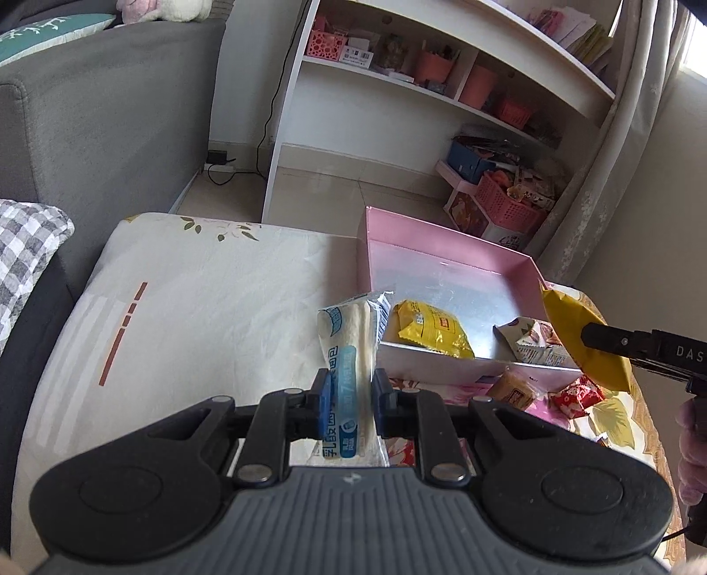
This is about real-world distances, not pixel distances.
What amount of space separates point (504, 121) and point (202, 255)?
1.044 metres

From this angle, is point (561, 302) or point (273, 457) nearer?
point (273, 457)

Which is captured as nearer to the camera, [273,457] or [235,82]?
[273,457]

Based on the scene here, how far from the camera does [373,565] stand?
3.8cm

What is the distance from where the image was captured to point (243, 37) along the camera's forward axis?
70.5 cm

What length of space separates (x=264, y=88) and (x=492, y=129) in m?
0.817

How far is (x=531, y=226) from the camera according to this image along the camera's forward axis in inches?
37.16

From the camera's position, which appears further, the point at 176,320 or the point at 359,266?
the point at 359,266

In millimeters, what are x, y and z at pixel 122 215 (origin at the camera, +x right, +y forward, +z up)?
(-380, 439, 142)

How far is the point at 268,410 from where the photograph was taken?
8.7 cm

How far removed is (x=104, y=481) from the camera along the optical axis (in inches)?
1.81

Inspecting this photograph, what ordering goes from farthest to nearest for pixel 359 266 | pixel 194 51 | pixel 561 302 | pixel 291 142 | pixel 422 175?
pixel 422 175 → pixel 291 142 → pixel 194 51 → pixel 359 266 → pixel 561 302

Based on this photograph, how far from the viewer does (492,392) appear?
260 mm

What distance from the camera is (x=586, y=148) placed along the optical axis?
80.7cm

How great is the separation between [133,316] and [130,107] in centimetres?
36.2

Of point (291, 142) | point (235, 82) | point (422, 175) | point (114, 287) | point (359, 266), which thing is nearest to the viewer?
point (114, 287)

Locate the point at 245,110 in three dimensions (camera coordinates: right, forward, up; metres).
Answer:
(-0.339, 0.897, 0.612)

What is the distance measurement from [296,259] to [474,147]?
0.967 metres

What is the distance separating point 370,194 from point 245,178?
44.8cm

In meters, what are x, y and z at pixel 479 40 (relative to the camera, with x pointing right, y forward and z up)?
(0.286, 0.516, 0.576)

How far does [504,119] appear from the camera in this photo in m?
0.890

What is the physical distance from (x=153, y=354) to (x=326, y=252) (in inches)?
8.24

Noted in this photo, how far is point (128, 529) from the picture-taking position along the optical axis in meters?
0.036
